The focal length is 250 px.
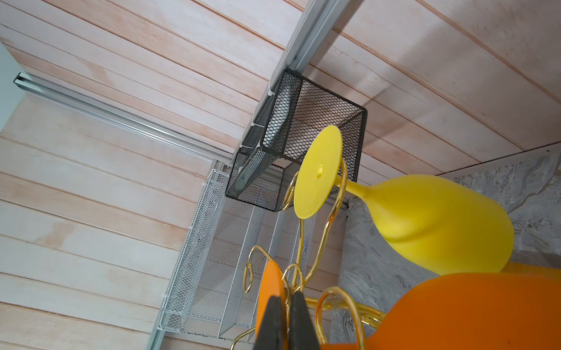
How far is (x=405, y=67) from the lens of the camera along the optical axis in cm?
31.8

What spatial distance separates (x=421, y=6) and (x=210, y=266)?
2.155 feet

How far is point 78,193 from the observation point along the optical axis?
605 millimetres

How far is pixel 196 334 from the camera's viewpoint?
617 mm

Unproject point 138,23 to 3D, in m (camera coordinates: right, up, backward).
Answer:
(-0.224, 0.223, -0.380)

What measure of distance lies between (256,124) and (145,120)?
380mm

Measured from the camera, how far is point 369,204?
8.62 inches

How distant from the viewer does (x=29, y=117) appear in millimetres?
602

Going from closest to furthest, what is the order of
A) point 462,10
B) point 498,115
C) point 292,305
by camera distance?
1. point 292,305
2. point 462,10
3. point 498,115

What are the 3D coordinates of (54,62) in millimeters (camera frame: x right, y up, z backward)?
(-492, 229, -528)

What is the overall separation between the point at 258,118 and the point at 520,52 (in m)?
0.35

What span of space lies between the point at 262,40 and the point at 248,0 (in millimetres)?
54

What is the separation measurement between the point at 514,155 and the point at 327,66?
1.053 ft

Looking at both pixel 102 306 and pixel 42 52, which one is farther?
pixel 102 306

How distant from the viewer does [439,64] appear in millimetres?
301

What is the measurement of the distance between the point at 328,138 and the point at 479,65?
0.23 metres

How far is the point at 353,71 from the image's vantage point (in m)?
0.35

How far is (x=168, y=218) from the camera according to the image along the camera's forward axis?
656 mm

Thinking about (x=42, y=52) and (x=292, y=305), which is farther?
(x=42, y=52)

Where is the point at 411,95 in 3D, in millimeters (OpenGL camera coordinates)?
(191, 109, -354)

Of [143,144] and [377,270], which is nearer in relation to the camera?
[377,270]

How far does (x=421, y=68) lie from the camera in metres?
0.31

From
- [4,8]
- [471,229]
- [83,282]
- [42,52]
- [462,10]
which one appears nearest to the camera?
[471,229]
